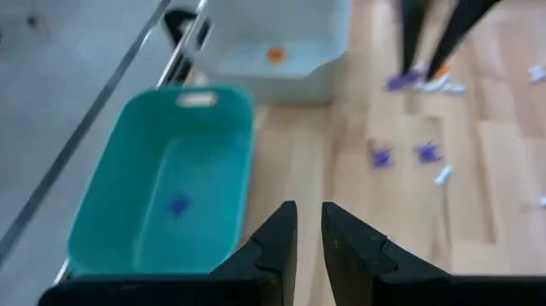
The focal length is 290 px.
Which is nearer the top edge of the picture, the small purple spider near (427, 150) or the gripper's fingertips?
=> The small purple spider near (427, 150).
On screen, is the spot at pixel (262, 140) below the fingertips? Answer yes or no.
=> No.
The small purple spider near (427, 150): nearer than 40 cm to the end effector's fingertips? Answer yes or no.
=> Yes.
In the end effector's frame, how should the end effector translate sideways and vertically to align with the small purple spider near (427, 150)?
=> 15.8 cm to the right, then 4.6 cm down.
